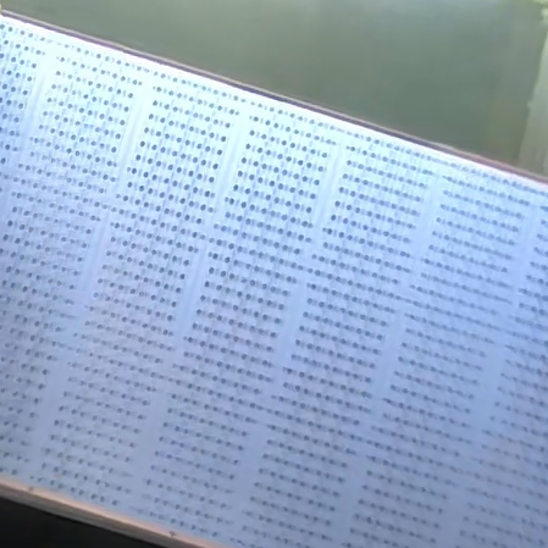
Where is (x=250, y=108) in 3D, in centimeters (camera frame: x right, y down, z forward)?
(-1.7, -11.6, 48.3)

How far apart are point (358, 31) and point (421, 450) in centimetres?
29.5

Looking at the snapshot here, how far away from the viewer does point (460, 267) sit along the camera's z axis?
518mm

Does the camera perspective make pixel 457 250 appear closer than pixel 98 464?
No

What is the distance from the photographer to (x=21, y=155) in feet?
1.478

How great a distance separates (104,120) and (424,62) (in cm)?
23.2

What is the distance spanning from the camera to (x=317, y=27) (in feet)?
1.613

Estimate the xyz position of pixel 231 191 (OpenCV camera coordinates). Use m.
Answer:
(-0.030, -0.058, 0.481)

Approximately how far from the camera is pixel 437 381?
51.7 centimetres

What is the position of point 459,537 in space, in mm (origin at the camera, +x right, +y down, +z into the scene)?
(120, 177, 523)

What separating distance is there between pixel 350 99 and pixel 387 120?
0.097 feet

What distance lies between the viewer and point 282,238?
1.611 ft

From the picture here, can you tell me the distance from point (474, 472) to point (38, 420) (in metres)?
0.300

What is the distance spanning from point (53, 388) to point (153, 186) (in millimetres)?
155

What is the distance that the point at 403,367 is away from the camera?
51.2cm

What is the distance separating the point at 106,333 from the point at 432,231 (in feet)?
0.779

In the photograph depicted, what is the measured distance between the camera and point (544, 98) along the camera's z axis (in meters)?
0.530

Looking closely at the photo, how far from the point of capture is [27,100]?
450 mm

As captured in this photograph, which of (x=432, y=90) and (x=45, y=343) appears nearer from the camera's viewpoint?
(x=45, y=343)

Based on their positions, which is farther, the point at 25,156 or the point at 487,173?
the point at 487,173

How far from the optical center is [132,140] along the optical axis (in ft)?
1.529
